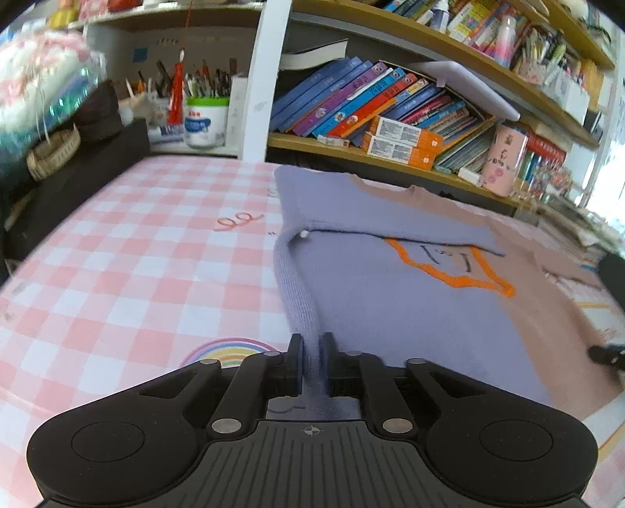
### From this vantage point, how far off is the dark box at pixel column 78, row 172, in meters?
Estimated at 0.264 m.

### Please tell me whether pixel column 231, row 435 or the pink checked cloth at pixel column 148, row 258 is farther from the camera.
The pink checked cloth at pixel column 148, row 258 is the more distant one.

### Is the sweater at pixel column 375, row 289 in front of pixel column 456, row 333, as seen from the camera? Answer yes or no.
No

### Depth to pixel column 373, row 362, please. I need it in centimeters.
I'd estimate 9.6 cm.

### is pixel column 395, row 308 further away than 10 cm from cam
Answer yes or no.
Yes

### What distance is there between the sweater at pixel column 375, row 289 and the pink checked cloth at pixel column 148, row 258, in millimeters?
Straight line: 185 mm.

